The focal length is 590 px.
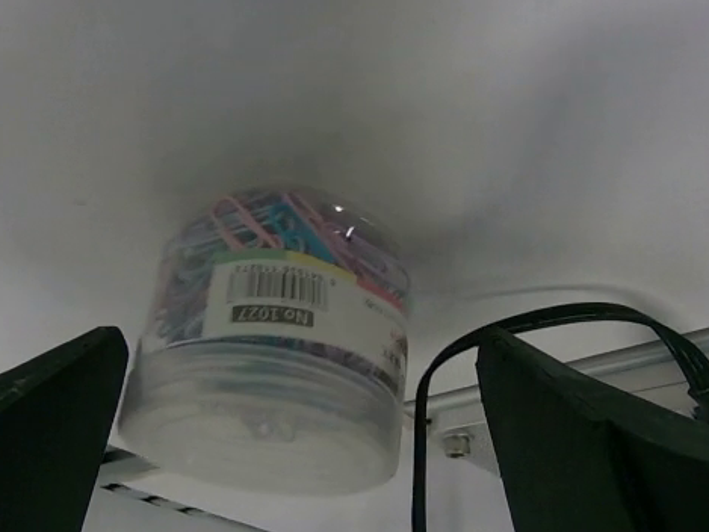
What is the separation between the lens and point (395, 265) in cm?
14.1

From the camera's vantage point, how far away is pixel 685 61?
10.5 cm

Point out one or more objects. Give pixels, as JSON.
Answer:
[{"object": "black cable", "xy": [544, 319]}]

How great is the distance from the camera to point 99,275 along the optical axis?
0.169 meters

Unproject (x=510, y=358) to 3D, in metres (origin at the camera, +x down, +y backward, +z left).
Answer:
(0.020, -0.126, -0.033)

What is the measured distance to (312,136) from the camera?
12.3 centimetres

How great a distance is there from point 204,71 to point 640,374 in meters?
0.158

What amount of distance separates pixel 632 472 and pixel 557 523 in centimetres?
3.1

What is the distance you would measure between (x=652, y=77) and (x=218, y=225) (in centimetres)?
9.0

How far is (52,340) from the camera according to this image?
0.205 metres

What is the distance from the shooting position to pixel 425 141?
12.2cm

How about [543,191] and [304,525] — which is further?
[304,525]

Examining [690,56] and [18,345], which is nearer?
[690,56]

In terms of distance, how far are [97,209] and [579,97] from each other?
11.3cm

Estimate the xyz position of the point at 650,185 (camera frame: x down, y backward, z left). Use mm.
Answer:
(-17, -129, -63)

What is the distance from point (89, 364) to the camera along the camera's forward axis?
12.7cm

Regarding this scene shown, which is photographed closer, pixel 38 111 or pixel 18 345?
pixel 38 111

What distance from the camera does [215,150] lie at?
0.415 feet
